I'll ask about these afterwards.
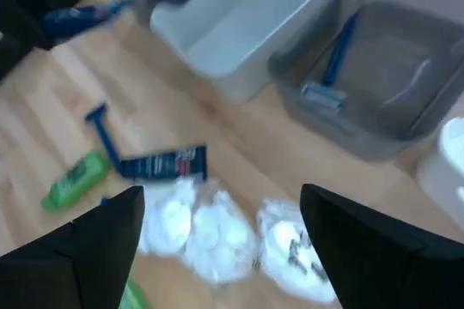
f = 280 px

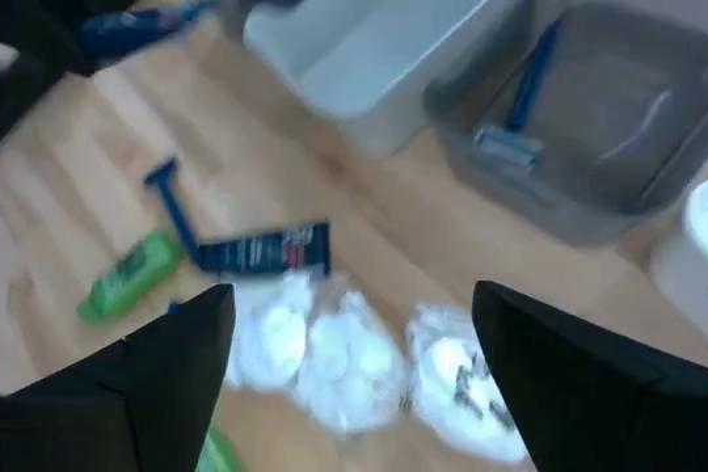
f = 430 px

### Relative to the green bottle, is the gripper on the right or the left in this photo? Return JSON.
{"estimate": "right"}

